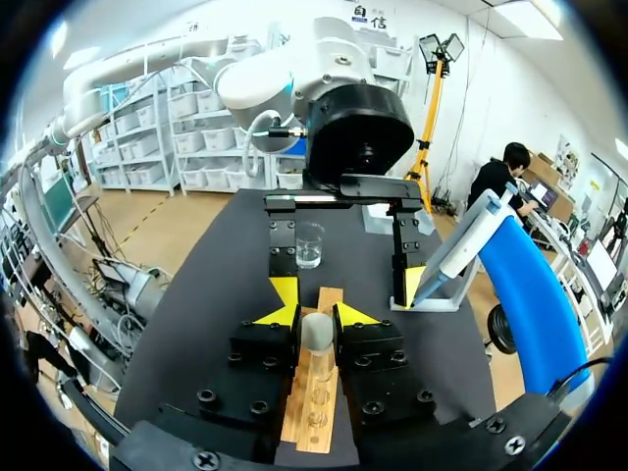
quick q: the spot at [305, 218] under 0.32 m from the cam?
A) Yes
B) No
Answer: B)
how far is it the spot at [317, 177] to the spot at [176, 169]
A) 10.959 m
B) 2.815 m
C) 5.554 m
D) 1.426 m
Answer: B)
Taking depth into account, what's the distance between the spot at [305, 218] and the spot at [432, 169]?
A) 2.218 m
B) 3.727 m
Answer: A)
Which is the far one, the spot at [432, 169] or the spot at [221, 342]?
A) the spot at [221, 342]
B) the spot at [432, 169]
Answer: B)
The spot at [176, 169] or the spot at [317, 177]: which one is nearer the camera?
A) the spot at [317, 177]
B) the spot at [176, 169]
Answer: A)
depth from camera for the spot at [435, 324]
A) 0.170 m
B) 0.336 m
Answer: B)
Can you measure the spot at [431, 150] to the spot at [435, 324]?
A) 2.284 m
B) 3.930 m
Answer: A)
